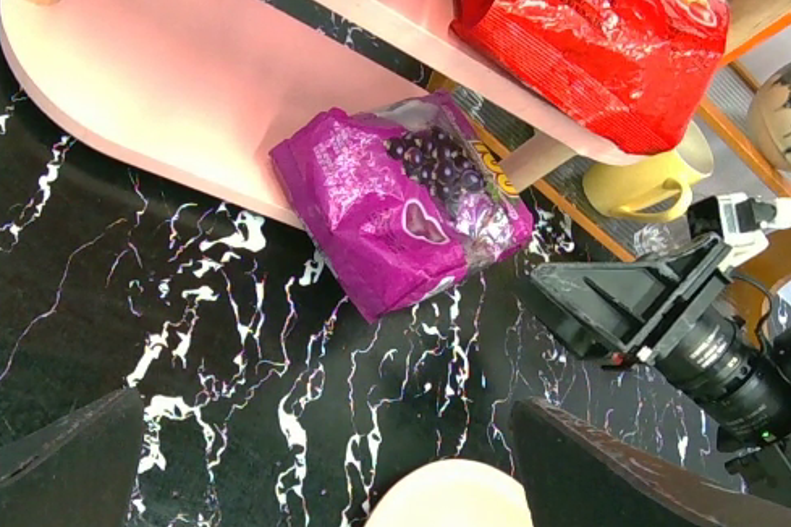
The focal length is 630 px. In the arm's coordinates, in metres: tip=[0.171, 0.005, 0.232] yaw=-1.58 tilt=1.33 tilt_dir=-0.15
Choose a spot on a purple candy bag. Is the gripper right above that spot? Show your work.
Purple candy bag: pixel (397, 191)
Going straight down, the gripper lands at: (112, 513)
Offset right in the picture ≈ 0.120 m
Offset up in the picture ≈ 0.192 m
Picture right, in the arm's axes = (cos(yaw), sin(yaw)) = (cos(-1.58), sin(-1.58)) = (-0.009, -1.000)
Picture up, in the arm's axes = (-sin(yaw), cos(yaw)) = (1.000, -0.009)
Move = offset right * picture right + offset up * picture up = 0.120 * (-0.009, -1.000) + 0.192 * (1.000, -0.009) = (0.191, -0.122) m
New position = tip + move = (0.171, 0.005) + (0.191, -0.122) = (0.362, -0.117) m
Distance to move = sqrt(0.191^2 + (-0.122)^2) = 0.227 m
Lined up (within 0.02 m)? 0.227 >= 0.02, so no
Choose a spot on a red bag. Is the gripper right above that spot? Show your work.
Red bag: pixel (609, 21)
Going straight down, the gripper lands at: (112, 513)
Offset right in the picture ≈ 0.123 m
Offset up in the picture ≈ 0.188 m
Picture right, in the arm's axes = (cos(yaw), sin(yaw)) = (cos(-1.58), sin(-1.58)) = (-0.009, -1.000)
Picture up, in the arm's axes = (-sin(yaw), cos(yaw)) = (1.000, -0.009)
Move = offset right * picture right + offset up * picture up = 0.123 * (-0.009, -1.000) + 0.188 * (1.000, -0.009) = (0.187, -0.125) m
New position = tip + move = (0.171, 0.005) + (0.187, -0.125) = (0.358, -0.120) m
Distance to move = sqrt(0.187^2 + (-0.125)^2) = 0.225 m
Lined up (within 0.02 m)? 0.225 >= 0.02, so no
